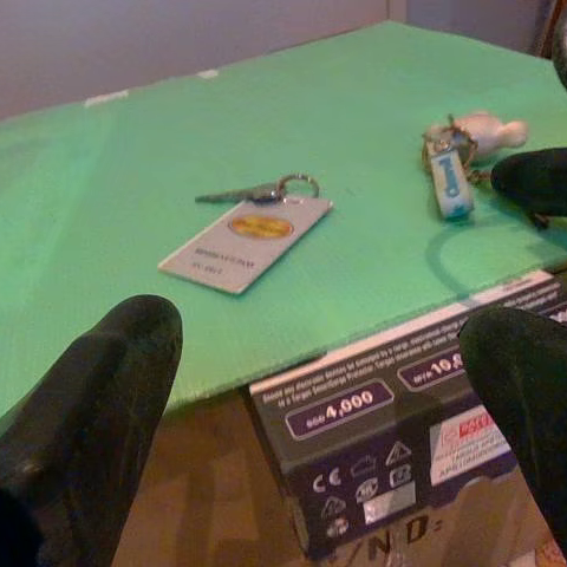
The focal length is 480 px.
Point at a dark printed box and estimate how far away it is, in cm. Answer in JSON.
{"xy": [419, 437], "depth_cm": 15.6}
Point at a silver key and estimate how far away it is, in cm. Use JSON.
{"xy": [254, 191], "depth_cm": 27.1}
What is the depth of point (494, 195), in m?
0.245
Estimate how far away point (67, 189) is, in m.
0.328
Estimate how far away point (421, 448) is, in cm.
15.9
